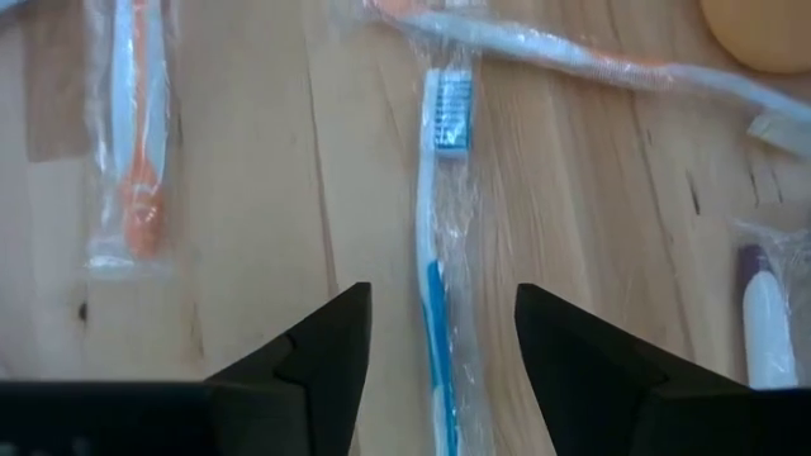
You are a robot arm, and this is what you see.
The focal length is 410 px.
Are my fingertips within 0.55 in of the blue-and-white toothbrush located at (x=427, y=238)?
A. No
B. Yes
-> A
